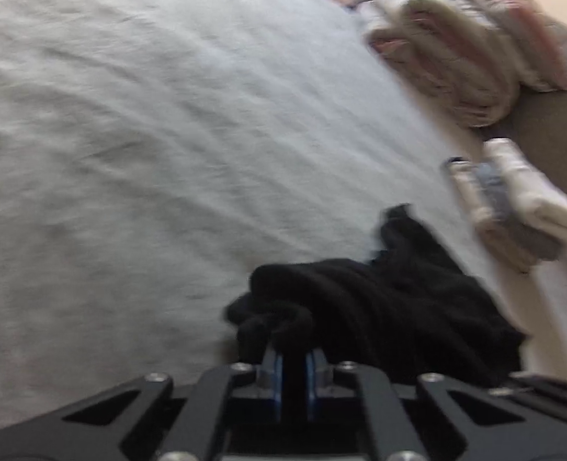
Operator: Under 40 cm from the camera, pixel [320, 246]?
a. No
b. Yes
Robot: b. Yes
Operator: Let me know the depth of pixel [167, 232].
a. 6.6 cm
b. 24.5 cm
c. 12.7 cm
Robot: b. 24.5 cm
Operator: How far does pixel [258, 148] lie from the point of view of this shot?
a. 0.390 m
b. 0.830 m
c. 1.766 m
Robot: a. 0.390 m
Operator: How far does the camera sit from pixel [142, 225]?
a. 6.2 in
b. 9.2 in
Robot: b. 9.2 in
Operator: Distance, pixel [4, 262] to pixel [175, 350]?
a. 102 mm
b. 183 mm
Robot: a. 102 mm
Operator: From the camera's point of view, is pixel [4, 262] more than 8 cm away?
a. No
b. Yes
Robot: b. Yes
